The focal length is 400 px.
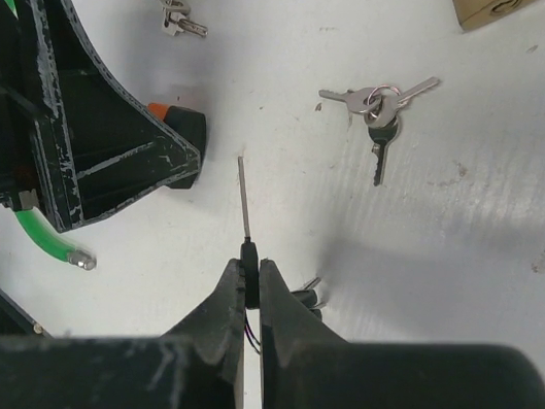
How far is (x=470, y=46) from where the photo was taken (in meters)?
0.16

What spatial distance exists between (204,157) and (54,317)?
24.3 cm

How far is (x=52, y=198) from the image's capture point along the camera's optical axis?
154 millimetres

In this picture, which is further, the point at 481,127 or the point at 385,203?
the point at 385,203

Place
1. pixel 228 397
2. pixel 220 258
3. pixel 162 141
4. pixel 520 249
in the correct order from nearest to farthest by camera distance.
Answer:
pixel 228 397 → pixel 520 249 → pixel 162 141 → pixel 220 258

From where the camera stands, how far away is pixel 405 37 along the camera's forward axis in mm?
172

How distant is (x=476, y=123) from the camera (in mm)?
157

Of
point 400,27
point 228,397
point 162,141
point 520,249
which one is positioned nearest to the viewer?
point 228,397

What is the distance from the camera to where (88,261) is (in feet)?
1.02

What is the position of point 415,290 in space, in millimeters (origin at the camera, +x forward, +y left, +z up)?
(169, -60, -36)

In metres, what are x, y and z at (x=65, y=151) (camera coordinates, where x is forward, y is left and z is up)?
(0.149, 0.078, 0.020)

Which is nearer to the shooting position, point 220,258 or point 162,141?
point 162,141

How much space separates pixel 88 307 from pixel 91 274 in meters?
0.03

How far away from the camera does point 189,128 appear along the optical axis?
227mm

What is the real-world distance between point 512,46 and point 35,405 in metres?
0.18

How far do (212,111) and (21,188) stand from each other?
0.371 ft

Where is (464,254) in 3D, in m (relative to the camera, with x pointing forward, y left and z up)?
(0.159, -0.075, -0.020)

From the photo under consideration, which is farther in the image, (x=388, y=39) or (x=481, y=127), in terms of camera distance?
(x=388, y=39)

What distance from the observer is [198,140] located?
0.23 metres

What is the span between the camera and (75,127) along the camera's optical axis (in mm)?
162

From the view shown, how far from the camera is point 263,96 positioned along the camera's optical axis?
216 mm

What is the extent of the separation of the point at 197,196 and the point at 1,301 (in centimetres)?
33.3

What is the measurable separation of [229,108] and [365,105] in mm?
85
